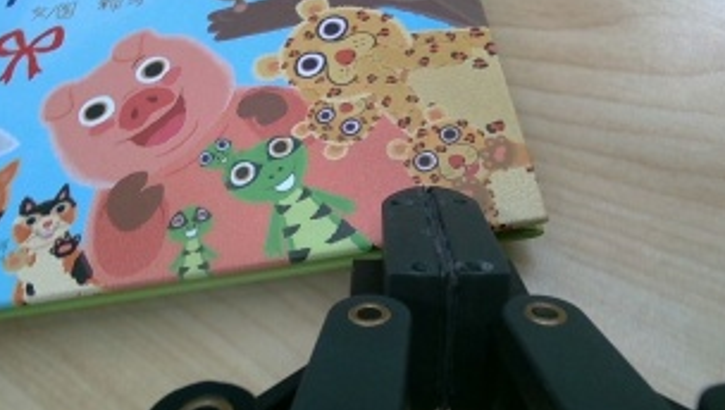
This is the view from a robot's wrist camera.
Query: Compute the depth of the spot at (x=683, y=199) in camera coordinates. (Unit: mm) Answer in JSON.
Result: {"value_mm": 124}
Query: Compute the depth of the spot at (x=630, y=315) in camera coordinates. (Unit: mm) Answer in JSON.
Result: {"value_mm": 113}
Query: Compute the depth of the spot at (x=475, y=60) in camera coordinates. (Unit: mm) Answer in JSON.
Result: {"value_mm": 126}
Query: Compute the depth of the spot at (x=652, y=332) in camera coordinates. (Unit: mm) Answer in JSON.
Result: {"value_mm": 111}
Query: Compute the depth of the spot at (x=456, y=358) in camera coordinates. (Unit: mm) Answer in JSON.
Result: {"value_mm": 74}
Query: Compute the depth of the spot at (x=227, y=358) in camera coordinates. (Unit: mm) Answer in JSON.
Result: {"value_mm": 123}
